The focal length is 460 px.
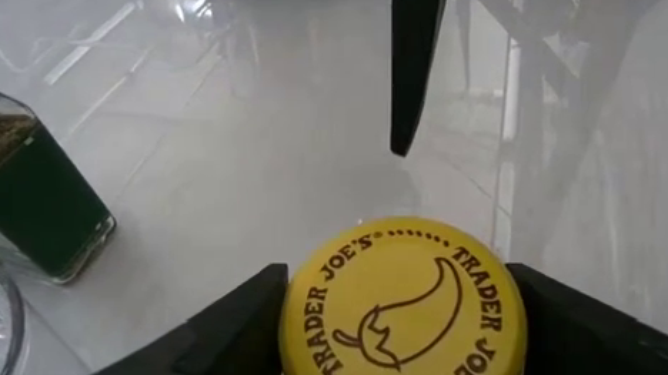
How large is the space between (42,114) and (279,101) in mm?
166

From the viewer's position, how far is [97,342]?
209 mm

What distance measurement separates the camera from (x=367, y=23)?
0.37 meters

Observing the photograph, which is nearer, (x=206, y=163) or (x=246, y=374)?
(x=246, y=374)

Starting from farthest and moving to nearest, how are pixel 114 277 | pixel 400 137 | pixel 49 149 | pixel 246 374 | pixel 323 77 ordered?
pixel 323 77
pixel 114 277
pixel 49 149
pixel 400 137
pixel 246 374

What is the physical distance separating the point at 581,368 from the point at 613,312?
1.2cm

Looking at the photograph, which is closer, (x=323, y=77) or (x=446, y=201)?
(x=446, y=201)

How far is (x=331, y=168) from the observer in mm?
268

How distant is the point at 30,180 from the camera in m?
0.20

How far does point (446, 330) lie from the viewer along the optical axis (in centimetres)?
8.1

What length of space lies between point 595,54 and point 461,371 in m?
0.32

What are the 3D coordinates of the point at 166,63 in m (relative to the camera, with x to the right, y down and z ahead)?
(-0.126, -0.094, 0.358)

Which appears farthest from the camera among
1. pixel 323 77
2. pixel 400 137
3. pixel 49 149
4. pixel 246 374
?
pixel 323 77

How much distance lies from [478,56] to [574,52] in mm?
68

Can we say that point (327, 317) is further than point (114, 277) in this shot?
No

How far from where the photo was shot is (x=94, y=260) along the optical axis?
24.0 centimetres

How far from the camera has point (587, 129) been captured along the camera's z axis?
27.2 cm

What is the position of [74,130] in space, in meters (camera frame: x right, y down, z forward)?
(-0.171, -0.037, 0.314)

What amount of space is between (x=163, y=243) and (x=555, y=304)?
0.21 m

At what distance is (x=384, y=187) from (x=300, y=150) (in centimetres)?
5.9

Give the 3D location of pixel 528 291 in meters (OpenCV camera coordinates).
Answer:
(0.038, 0.021, 0.088)

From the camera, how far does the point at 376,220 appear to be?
101 mm

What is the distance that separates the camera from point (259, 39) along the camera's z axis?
0.37 meters
